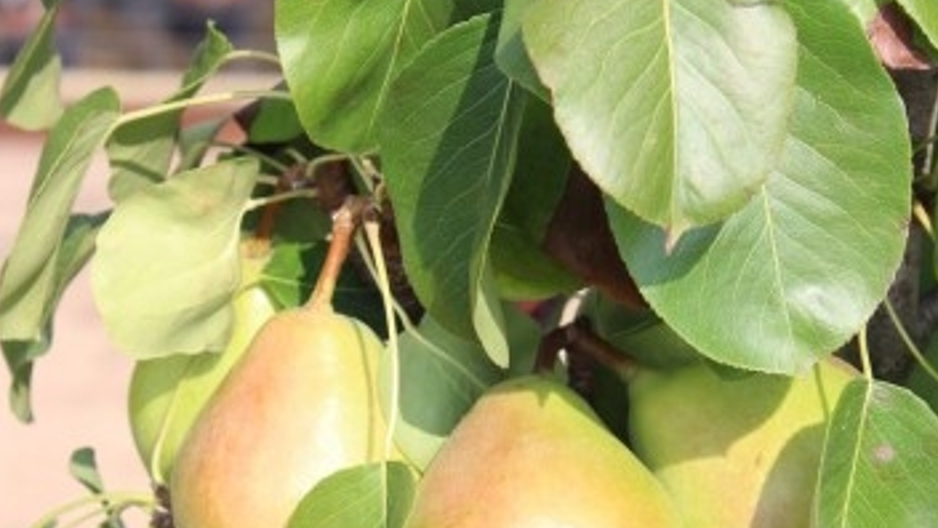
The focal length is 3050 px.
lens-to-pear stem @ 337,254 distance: 0.875 meters
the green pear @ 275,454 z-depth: 0.849 meters
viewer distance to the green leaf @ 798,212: 0.777 meters
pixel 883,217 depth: 0.771 meters
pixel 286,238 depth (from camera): 0.929 meters
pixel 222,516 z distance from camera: 0.850 meters
